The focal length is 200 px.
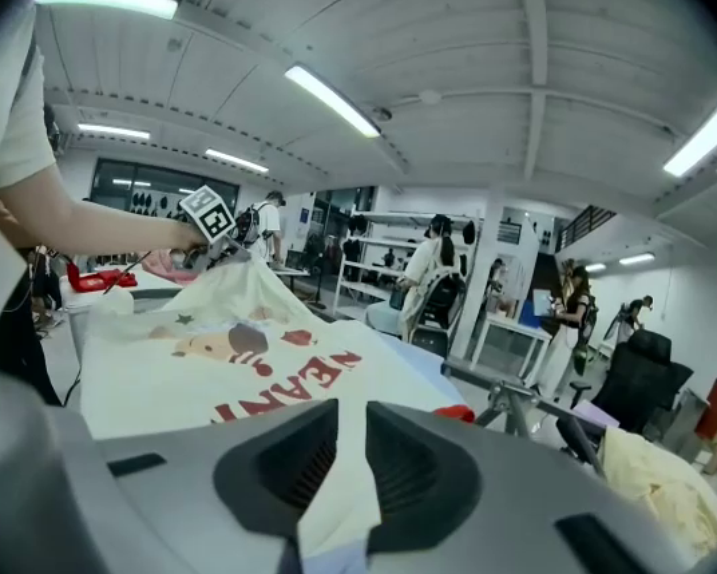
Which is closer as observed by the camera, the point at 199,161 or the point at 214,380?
the point at 214,380

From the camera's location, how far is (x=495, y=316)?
2.29m

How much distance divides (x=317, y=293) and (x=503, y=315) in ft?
11.06

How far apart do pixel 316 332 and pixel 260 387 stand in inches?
5.89

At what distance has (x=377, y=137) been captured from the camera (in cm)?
247.5

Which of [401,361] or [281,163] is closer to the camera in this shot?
[401,361]

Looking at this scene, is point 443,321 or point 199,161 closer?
point 443,321

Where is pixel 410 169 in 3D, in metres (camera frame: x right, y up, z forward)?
(0.890, 2.067, 3.226)

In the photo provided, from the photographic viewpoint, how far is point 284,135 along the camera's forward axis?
277.3 cm

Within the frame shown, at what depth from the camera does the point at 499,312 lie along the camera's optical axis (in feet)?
7.82

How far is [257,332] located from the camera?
29.1cm

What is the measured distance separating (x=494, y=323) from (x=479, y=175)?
2.15 metres

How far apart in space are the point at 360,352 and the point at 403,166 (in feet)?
11.80

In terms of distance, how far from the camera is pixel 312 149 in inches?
124.63

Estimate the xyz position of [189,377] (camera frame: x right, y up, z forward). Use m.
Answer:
(-0.182, -0.094, 0.165)

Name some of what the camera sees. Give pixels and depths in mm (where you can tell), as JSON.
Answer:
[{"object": "drying rack", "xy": [515, 392]}, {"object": "spread T-shirt", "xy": [236, 357], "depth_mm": 224}]

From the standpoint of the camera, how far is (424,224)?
9.760 ft

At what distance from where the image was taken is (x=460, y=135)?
2066 millimetres
